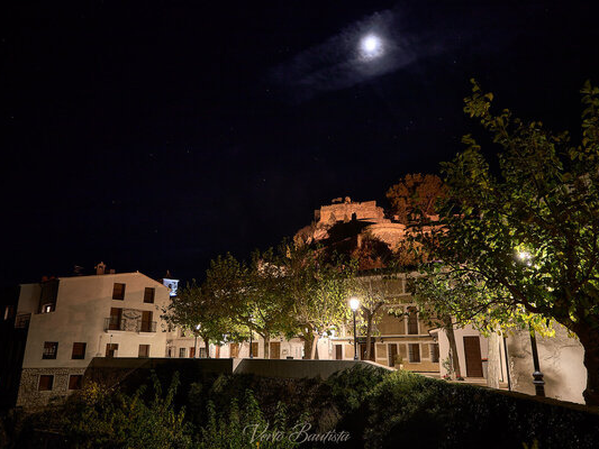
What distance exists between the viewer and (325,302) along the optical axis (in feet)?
96.2

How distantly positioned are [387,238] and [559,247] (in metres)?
60.3

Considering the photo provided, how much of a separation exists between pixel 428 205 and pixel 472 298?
174ft

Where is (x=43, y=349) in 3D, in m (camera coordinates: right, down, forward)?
(-21.99, 10.76, 35.95)

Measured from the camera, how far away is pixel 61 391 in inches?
1413

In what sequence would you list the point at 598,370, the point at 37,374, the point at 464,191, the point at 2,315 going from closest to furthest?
the point at 598,370 < the point at 464,191 < the point at 37,374 < the point at 2,315

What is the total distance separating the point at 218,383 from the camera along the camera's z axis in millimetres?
26778

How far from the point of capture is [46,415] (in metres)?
31.2

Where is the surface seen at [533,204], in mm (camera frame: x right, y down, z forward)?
(6154, -516, 11111)

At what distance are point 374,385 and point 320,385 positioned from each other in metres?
4.09

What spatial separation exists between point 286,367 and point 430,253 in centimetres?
1583

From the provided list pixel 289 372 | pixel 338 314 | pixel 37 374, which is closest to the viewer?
pixel 289 372

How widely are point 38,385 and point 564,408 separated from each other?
39.7 metres

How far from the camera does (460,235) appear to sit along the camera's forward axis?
1118 cm

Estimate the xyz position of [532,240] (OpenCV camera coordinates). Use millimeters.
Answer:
(5377, 378, 9754)

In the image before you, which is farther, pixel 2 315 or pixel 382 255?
pixel 382 255

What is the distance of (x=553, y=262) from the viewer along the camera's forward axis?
9797 mm

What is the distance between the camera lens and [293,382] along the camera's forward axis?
77.5ft

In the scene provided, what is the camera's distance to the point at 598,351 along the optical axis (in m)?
9.38

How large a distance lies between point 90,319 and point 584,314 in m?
40.2

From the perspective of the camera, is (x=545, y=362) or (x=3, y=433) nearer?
(x=545, y=362)

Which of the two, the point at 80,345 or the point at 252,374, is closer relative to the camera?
the point at 252,374

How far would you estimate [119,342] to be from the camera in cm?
4107
